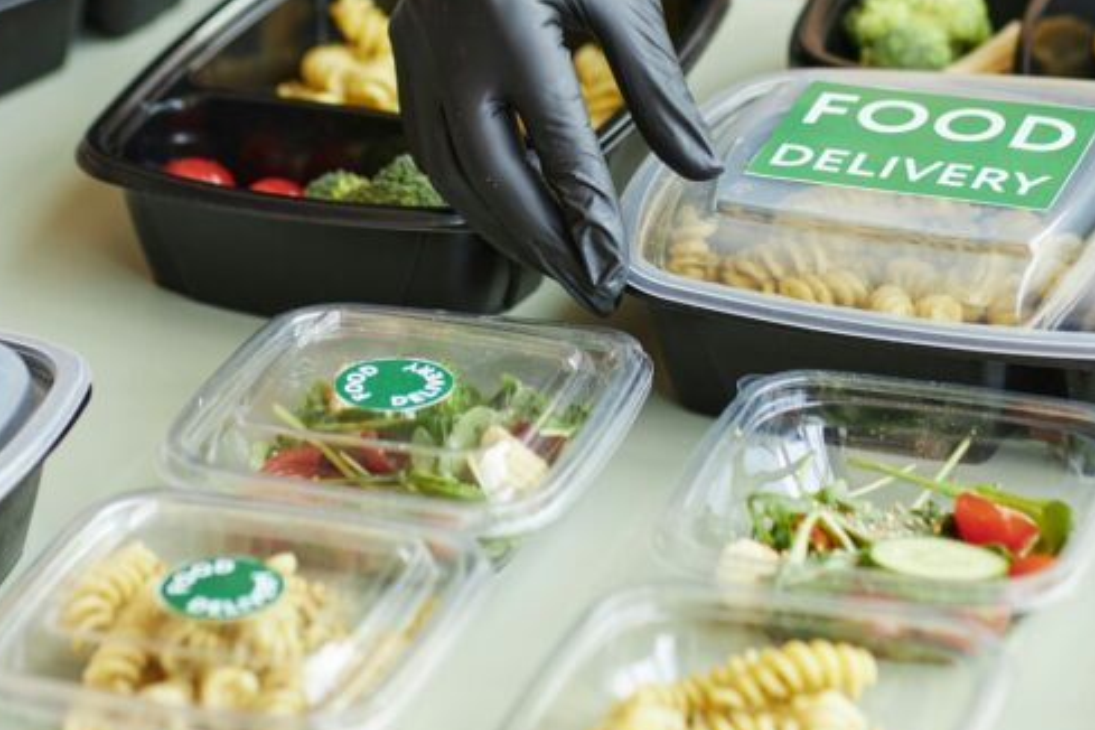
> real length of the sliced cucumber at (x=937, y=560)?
3.8 cm
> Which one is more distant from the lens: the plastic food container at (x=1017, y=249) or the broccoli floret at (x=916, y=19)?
The broccoli floret
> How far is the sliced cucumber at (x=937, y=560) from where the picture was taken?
109.0 cm
